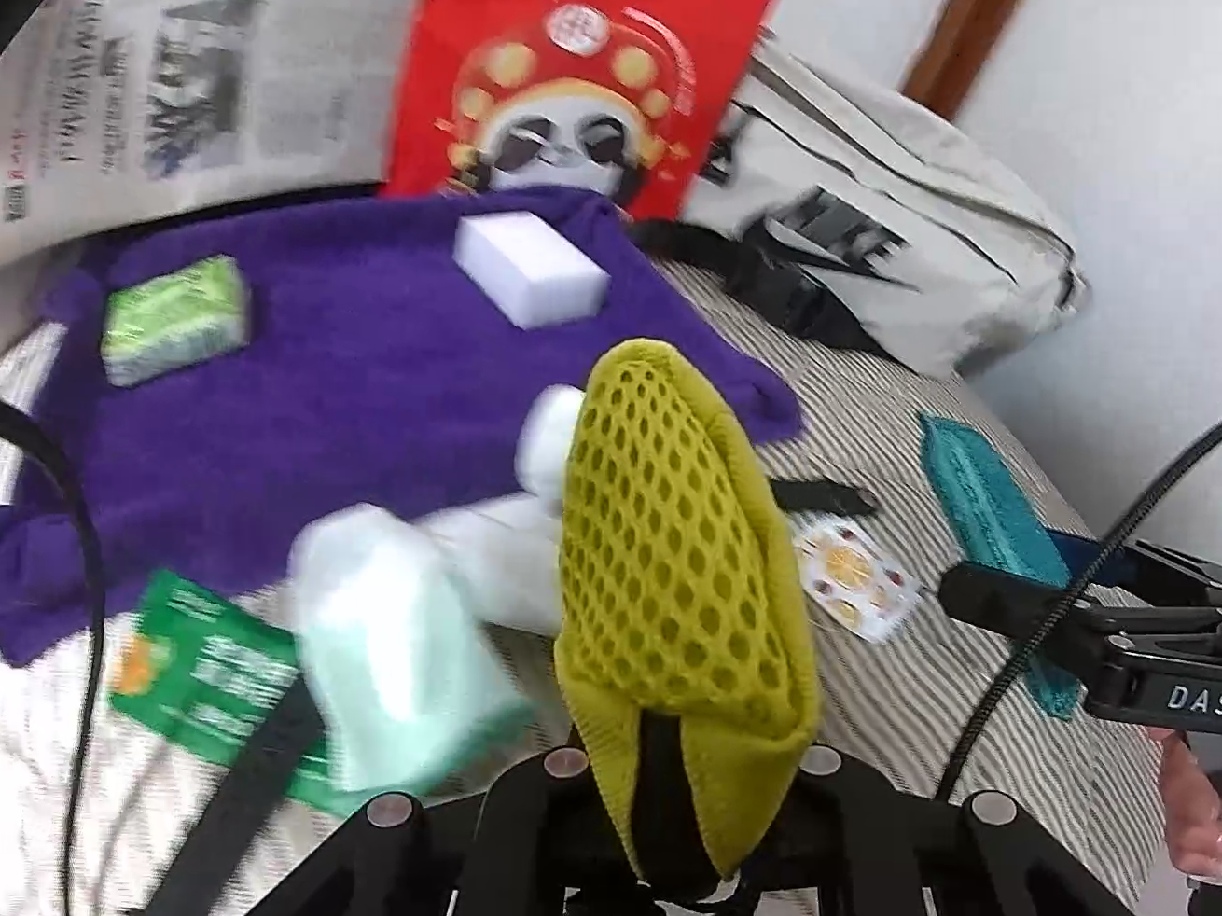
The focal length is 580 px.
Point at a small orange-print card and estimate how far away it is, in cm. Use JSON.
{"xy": [854, 586], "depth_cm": 25.3}
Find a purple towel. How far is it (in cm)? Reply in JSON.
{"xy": [340, 381], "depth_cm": 21.9}
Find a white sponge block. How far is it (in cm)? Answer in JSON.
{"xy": [532, 269], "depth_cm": 27.1}
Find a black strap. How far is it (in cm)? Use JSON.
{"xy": [240, 818], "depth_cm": 10.6}
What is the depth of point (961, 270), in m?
0.373
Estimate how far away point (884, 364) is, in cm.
43.4
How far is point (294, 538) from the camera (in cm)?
15.7
